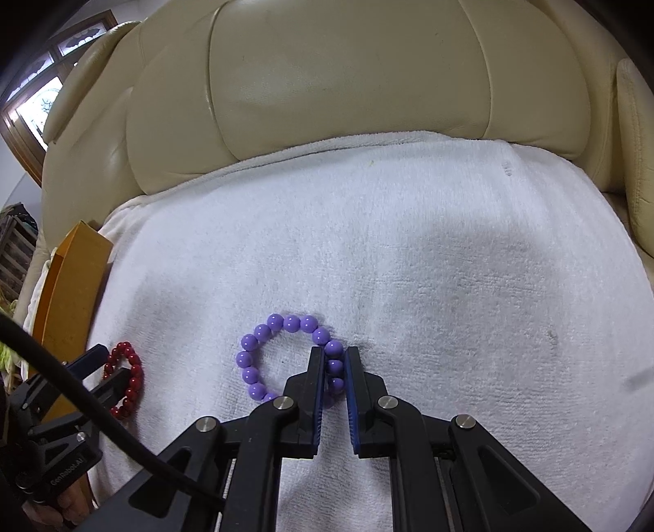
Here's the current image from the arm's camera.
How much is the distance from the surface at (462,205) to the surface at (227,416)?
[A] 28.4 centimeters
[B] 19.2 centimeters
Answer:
B
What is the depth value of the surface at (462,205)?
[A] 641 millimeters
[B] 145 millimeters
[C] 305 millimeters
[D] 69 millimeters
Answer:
B
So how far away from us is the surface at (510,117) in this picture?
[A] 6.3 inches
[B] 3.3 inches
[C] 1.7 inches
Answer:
A
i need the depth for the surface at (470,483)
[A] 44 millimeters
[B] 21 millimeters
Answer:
A
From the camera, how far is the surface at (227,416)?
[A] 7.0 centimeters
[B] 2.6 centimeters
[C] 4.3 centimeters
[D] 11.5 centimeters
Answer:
D
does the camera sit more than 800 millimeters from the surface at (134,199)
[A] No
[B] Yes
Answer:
A
